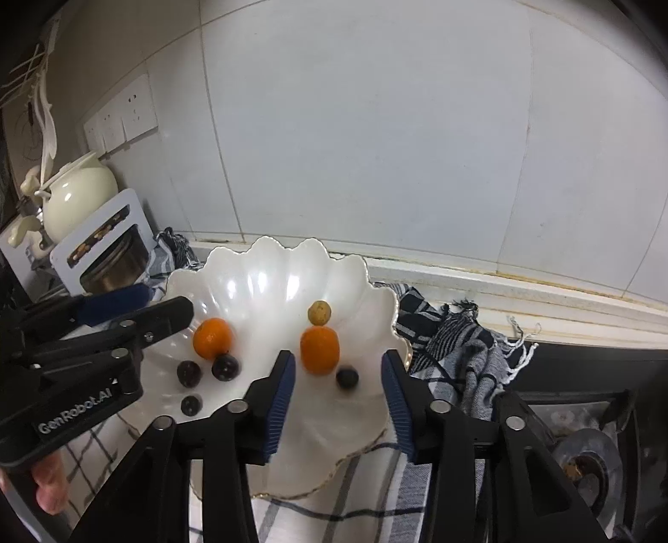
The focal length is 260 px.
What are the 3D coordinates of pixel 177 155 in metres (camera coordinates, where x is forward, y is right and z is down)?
(0.294, -0.217, -0.164)

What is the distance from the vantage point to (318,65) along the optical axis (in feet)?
0.627

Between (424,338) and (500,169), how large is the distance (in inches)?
7.41

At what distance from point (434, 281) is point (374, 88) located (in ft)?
0.724

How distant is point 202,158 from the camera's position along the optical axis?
0.952 ft

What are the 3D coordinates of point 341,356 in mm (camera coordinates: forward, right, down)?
(248, 7, 83)

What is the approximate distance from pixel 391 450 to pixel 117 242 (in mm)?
463

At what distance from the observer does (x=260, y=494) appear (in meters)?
0.117

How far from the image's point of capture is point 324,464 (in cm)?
14.2

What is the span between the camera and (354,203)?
11.08 inches

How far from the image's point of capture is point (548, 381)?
193mm

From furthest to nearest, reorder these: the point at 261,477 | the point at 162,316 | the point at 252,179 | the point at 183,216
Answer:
the point at 183,216
the point at 252,179
the point at 261,477
the point at 162,316

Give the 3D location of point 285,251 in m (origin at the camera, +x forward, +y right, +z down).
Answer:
(0.315, -0.058, -0.025)

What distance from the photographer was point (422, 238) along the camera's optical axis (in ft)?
0.931

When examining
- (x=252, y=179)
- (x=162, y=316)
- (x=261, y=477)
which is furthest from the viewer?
(x=252, y=179)

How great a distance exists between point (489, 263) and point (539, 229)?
0.077 meters

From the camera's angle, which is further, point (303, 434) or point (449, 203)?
point (449, 203)

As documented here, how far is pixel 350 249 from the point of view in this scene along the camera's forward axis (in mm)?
323

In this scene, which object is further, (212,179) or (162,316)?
(212,179)

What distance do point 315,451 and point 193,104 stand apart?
15.21 inches

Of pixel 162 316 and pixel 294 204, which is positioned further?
pixel 294 204

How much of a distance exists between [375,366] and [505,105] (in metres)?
0.267

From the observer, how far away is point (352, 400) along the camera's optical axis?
0.681ft
